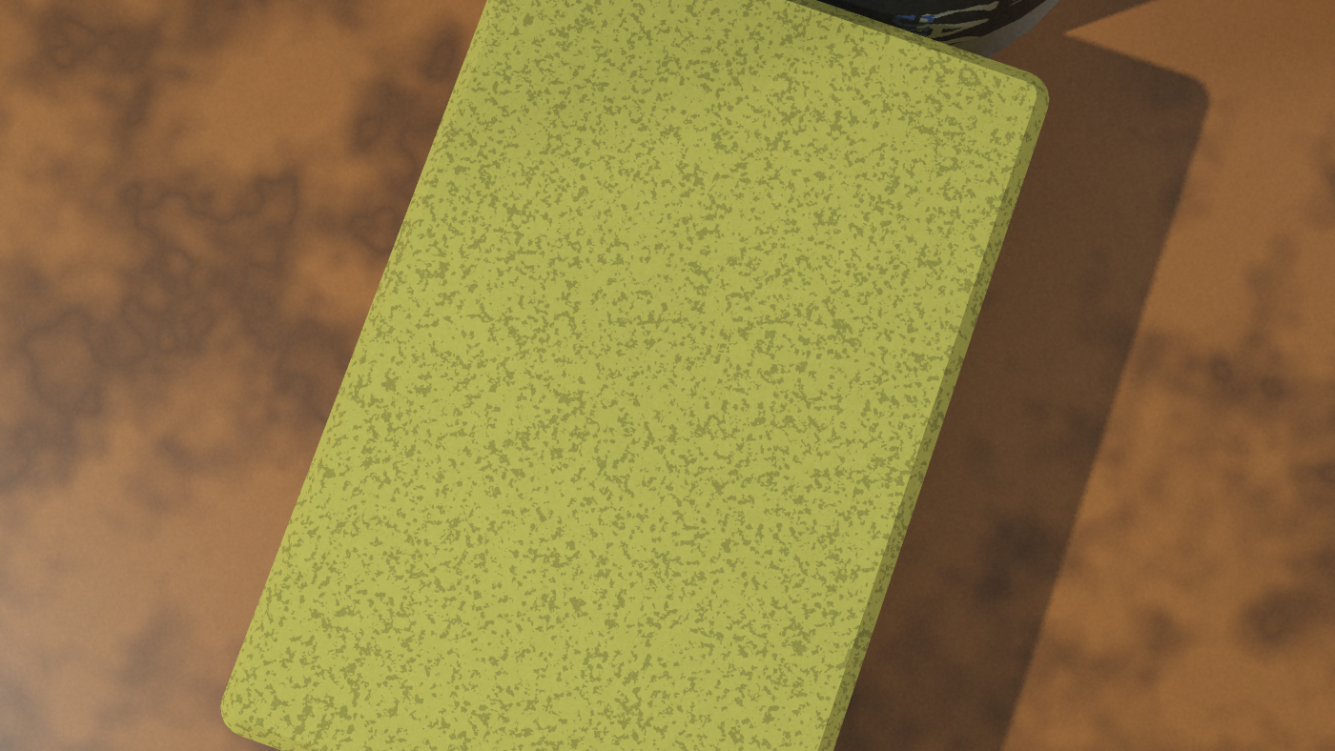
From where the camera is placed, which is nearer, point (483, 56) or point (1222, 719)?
point (483, 56)

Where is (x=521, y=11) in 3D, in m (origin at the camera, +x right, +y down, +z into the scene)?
(-0.019, -0.047, 0.234)

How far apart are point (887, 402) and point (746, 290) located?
23 millimetres

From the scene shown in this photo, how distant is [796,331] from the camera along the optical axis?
228 mm

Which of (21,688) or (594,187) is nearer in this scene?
(594,187)

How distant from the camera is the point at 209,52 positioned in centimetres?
27.3

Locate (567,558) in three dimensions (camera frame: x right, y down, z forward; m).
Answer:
(-0.012, 0.023, 0.225)

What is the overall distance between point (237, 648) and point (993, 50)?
0.461 ft

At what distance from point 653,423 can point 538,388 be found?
15mm

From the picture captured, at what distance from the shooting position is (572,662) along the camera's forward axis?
0.731ft

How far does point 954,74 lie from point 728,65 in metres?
0.029

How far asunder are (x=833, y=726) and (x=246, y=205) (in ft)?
0.384

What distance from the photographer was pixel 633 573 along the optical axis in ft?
0.736

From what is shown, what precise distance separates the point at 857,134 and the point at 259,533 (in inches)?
4.08

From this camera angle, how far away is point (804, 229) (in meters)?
0.230

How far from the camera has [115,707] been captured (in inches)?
10.26

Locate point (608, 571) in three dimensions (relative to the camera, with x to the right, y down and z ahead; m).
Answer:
(-0.007, 0.024, 0.224)

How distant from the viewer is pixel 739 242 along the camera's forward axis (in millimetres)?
230

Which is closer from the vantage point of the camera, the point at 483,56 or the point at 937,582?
the point at 483,56

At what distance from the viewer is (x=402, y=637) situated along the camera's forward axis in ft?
0.732

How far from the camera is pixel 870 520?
22.5cm
